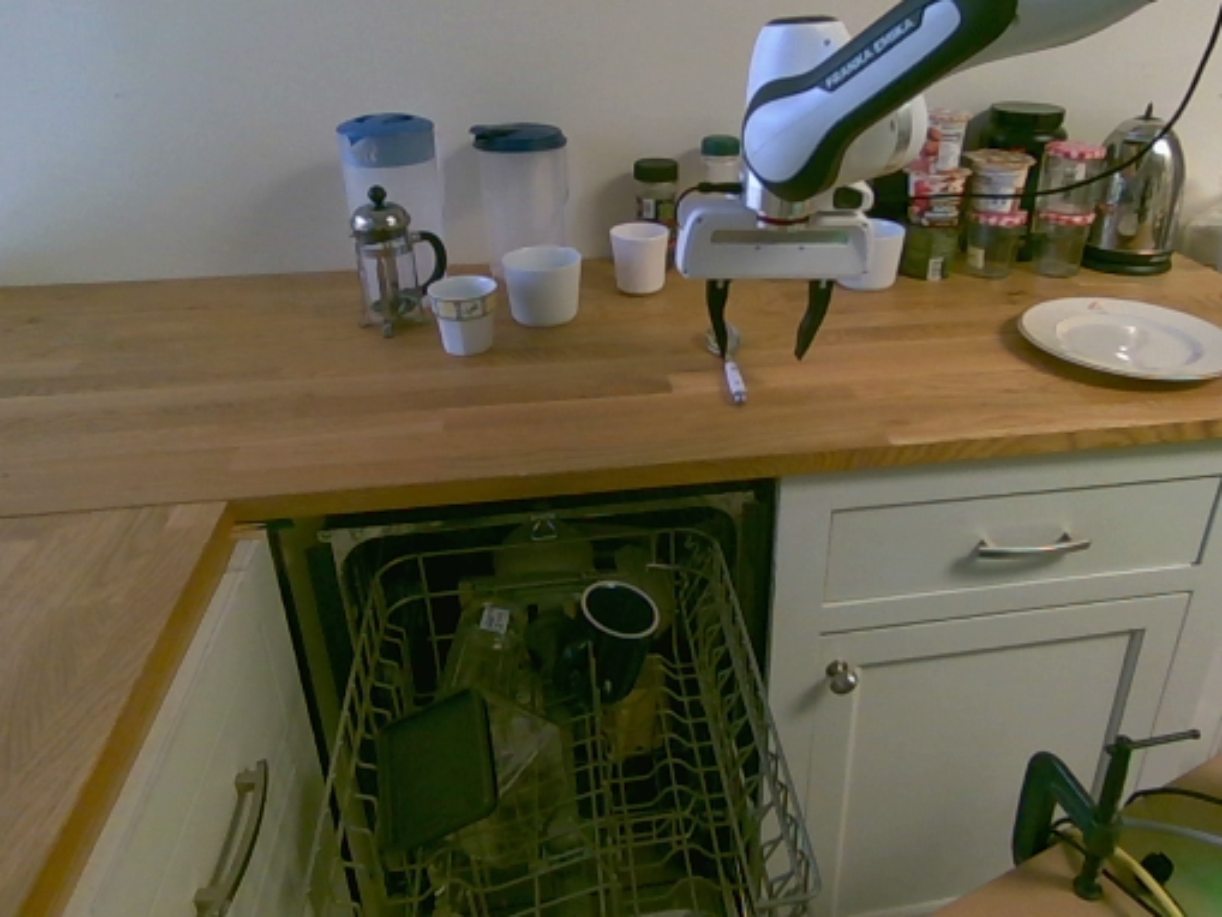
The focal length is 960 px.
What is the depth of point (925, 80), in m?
0.689
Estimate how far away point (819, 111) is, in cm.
74.4
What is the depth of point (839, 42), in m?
0.845
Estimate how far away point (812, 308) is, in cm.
101.1
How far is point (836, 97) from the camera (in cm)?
73.3
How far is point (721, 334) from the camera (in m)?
1.016
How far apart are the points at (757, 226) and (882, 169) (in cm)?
15.8
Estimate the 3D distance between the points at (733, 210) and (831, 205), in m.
0.095
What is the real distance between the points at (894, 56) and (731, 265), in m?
0.316
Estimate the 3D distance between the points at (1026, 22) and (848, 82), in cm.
12.9
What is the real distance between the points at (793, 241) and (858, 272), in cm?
7.8
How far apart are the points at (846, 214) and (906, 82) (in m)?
0.257
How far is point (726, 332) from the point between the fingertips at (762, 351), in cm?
5.4
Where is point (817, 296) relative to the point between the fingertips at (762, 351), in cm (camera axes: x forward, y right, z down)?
-3.9, 5.4, -5.7
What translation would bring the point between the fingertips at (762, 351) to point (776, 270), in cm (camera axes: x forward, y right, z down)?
-6.7, 0.8, -8.2
